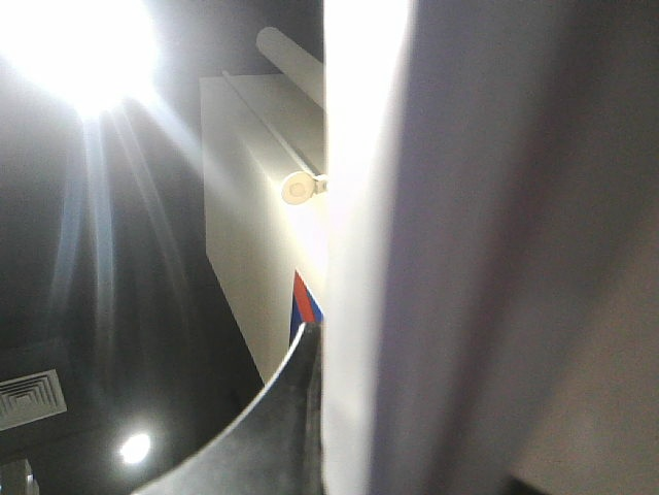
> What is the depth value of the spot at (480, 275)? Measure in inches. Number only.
2.9
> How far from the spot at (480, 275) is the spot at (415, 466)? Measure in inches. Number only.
1.1
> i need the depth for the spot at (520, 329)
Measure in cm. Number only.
7.8
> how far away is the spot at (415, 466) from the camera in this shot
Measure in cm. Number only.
6.4
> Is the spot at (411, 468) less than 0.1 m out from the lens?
yes
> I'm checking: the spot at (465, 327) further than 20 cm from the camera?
no
